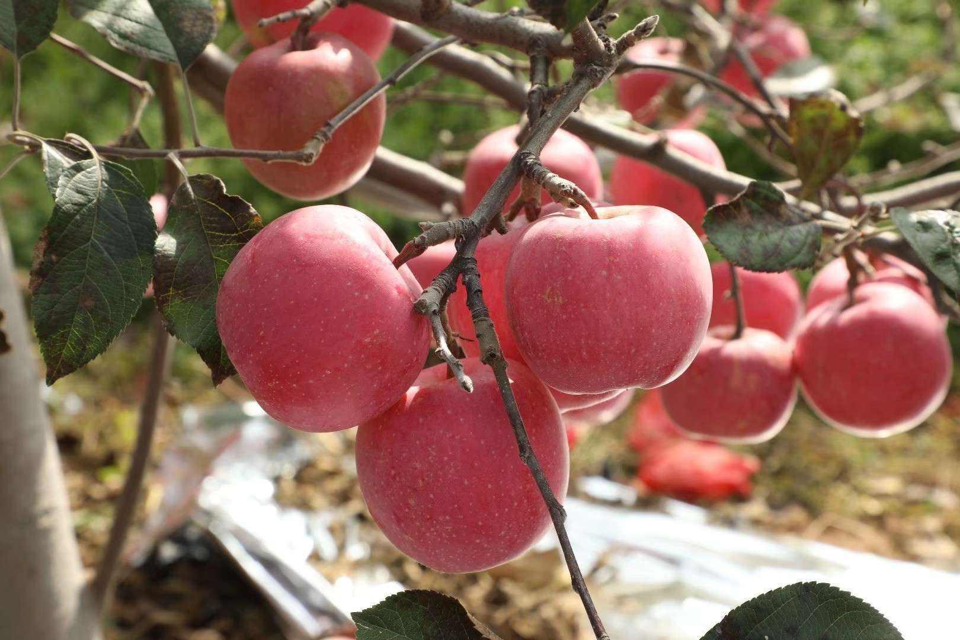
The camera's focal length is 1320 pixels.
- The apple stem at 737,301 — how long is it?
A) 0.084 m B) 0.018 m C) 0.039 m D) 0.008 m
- C
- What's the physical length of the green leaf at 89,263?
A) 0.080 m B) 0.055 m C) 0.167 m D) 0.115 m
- A
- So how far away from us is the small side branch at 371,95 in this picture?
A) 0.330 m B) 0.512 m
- B
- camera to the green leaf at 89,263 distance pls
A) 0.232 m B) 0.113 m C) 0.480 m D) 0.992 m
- C
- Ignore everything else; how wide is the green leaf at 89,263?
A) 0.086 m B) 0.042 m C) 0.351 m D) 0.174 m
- B
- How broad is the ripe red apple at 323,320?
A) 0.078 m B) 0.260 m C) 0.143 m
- A
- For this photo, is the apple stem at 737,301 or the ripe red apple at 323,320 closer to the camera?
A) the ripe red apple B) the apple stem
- A
